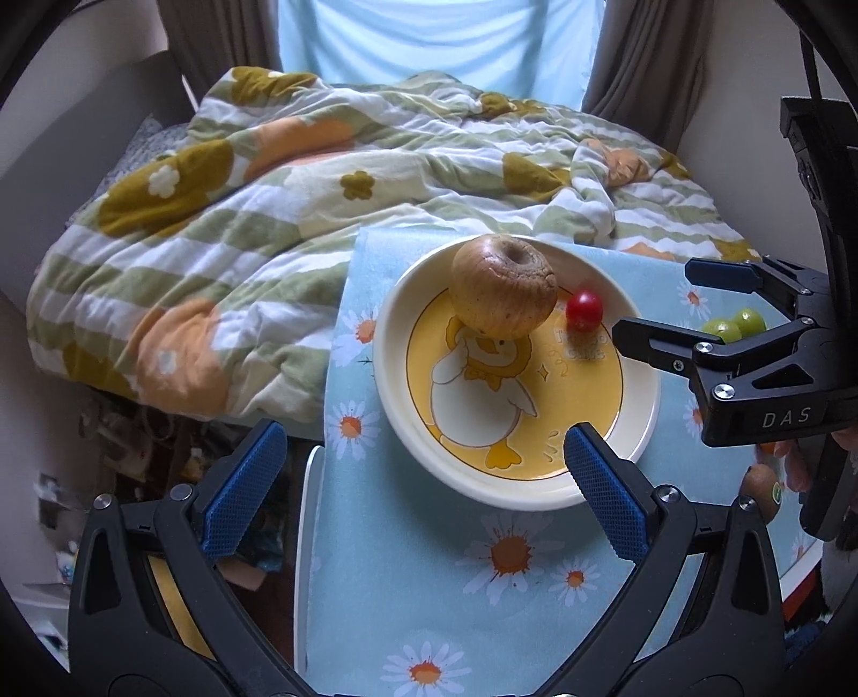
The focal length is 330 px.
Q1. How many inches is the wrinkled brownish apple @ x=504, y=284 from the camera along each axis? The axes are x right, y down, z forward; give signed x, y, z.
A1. (1.7, -1.0, 7.2)

